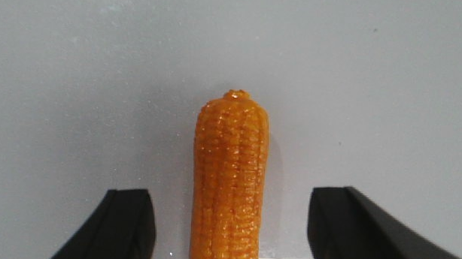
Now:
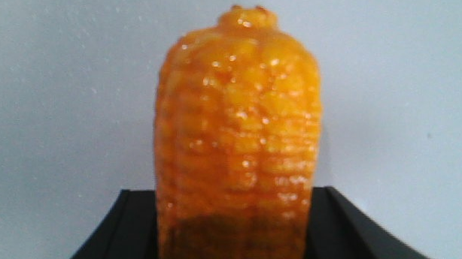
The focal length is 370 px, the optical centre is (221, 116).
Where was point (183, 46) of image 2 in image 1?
[209, 105]
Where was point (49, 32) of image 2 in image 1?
[145, 105]
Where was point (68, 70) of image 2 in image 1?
[153, 123]
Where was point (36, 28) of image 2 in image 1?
[139, 103]
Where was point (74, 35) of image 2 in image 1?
[157, 106]
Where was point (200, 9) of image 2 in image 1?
[218, 93]
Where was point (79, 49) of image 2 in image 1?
[159, 113]
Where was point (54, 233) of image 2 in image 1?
hidden
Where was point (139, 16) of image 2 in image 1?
[188, 97]
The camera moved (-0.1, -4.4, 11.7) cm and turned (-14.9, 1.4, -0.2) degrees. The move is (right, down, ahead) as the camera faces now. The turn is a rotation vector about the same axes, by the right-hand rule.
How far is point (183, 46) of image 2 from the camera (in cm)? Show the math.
Same point in image 1: (209, 105)
Lens distortion: small
Corrected for the turn = (209, 105) rotated by (14.9, -1.4, 0.2) degrees = (199, 6)
Parallax in y = 6 − 46 = -40 px
Pixels from centre = 6 − 116 = -110 px
Depth = (focal length × move down − pixels from centre × move ahead) ÷ parallax = (370 × (-4.4) − (-110) × 11.7) ÷ (-40) = (-1628 − (-1287)) ÷ (-40) = -341 ÷ (-40) = 8.5 cm
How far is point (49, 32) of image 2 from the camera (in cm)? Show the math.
Same point in image 1: (145, 105)
Lens distortion: small
Corrected for the turn = (145, 105) rotated by (14.9, -1.4, 0.2) degrees = (132, 5)
Parallax in x = 132 − 49 = 83 px
Pixels from centre = 132 − 221 = -89 px
Depth = (focal length × move right − pixels from centre × move ahead) ÷ parallax = (370 × (-0.1) − (-89) × 11.7) ÷ 83 = (-37 − (-1041.3)) ÷ 83 = 1004.3 ÷ 83 = 12.1 cm
